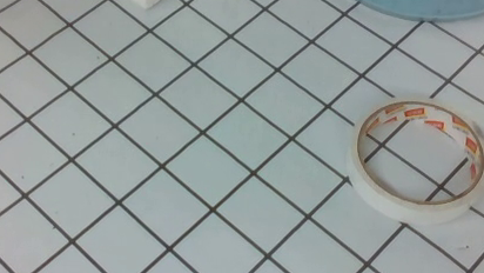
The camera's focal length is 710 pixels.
1. Where should a robot be, right or left of the tape roll at (429, 113), to push it away from the side edge of the picture it's nearest?
right
2. In a horizontally flipped, selfie-style version of this photo, is the tape roll at (429, 113) on the left or right?
left
